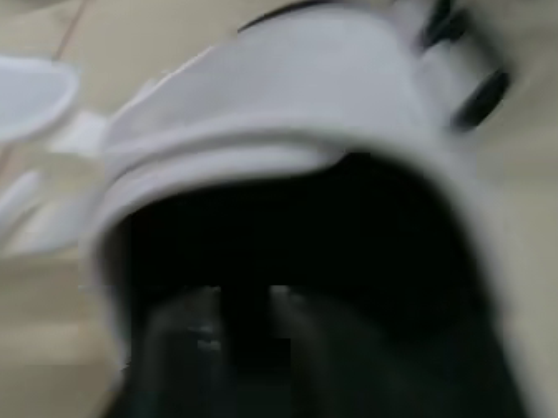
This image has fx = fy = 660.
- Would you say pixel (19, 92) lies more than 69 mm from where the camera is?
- yep
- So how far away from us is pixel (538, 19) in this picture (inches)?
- 8.9 in
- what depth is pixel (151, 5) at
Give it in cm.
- 31.4 cm
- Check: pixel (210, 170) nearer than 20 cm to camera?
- yep
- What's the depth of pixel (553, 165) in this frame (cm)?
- 18.3 cm
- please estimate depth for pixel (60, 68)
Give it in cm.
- 16.8 cm
